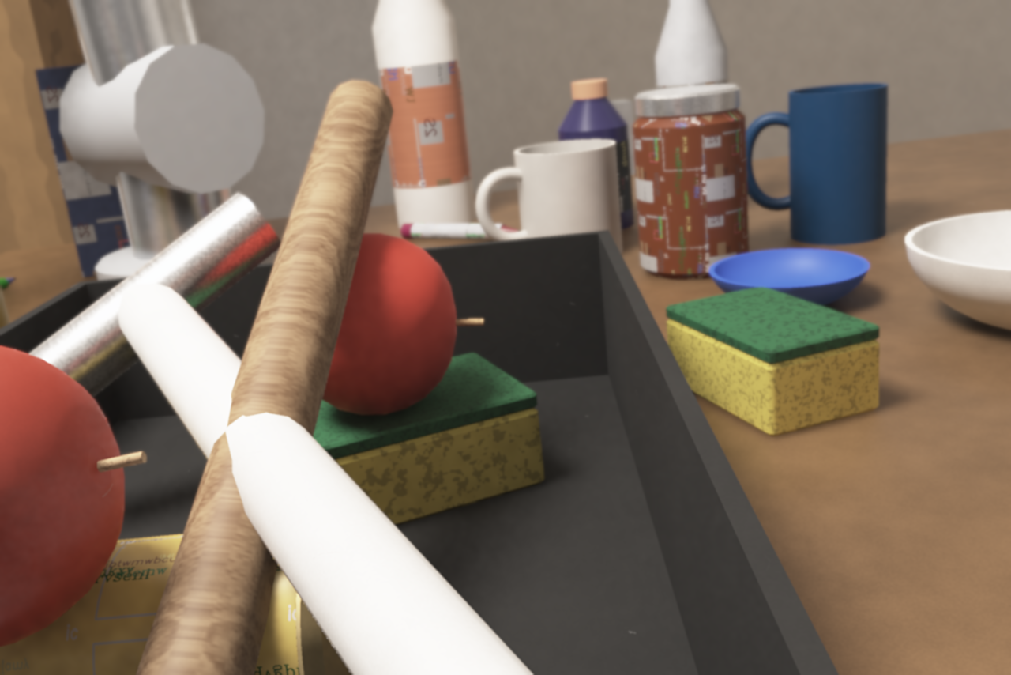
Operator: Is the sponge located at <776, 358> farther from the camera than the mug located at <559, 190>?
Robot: nope
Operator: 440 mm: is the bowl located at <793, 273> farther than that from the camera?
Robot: yep
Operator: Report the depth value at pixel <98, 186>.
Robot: 859 mm
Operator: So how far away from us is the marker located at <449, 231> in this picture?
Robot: 864 mm
